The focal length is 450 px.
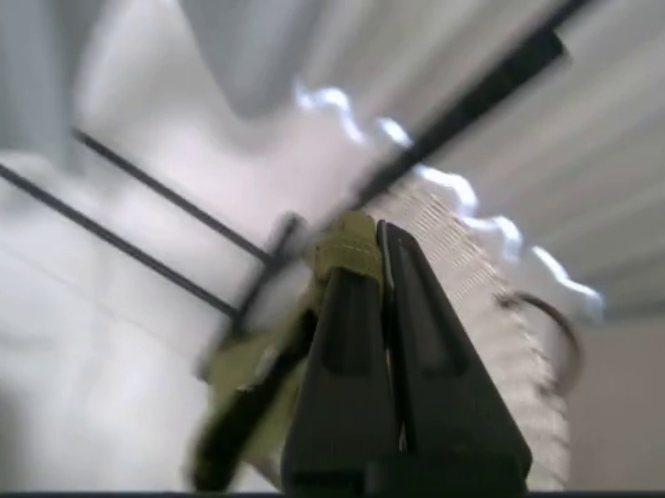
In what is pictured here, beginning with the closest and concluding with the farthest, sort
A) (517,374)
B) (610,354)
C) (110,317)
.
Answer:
(517,374) → (110,317) → (610,354)

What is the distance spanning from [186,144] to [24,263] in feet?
1.32

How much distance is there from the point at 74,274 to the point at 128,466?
346 millimetres

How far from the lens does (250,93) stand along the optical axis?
62.8 cm

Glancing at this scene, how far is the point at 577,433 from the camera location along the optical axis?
3.775 ft

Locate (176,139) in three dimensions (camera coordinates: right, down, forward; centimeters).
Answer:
(-34.6, -24.5, 99.3)

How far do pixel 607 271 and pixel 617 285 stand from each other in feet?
0.21

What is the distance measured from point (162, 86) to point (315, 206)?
1.464ft

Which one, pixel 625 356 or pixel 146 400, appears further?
pixel 625 356

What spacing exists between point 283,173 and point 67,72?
608mm

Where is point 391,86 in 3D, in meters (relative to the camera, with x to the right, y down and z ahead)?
(0.144, -0.397, 1.085)

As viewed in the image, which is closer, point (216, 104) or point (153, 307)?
point (153, 307)

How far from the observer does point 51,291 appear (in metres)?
0.78

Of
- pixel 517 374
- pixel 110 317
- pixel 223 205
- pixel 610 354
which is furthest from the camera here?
pixel 610 354

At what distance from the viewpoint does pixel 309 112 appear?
1195 millimetres

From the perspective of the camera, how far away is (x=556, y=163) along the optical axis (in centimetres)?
109.6

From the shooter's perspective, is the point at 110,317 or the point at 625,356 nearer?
the point at 110,317

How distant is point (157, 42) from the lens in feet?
3.48

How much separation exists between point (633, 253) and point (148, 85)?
51.81 inches

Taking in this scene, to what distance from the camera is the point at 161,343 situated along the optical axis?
0.83m

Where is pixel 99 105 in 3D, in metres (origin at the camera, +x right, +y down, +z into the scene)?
(-0.492, -0.303, 0.941)

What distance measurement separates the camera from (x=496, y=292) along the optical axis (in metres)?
0.65

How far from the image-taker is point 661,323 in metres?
1.13
